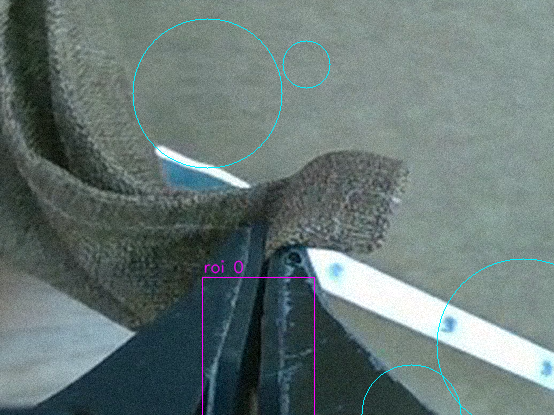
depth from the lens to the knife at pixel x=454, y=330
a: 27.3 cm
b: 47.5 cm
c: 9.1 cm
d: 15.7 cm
a
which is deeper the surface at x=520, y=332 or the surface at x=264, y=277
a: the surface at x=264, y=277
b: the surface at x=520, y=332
b
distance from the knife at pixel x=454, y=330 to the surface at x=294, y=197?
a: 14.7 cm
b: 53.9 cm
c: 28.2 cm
a
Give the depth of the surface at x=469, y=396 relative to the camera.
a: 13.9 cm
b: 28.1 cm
b
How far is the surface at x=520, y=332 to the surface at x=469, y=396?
2.9 cm
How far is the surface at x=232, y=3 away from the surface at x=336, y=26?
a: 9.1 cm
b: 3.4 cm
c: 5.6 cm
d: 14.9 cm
b
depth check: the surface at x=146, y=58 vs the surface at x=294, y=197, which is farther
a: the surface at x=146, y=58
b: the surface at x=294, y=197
a
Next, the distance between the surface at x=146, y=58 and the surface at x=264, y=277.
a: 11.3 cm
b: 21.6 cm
a
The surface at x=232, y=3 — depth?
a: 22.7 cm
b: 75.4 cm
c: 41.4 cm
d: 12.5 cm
a
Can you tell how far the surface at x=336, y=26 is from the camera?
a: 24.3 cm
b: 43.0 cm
a
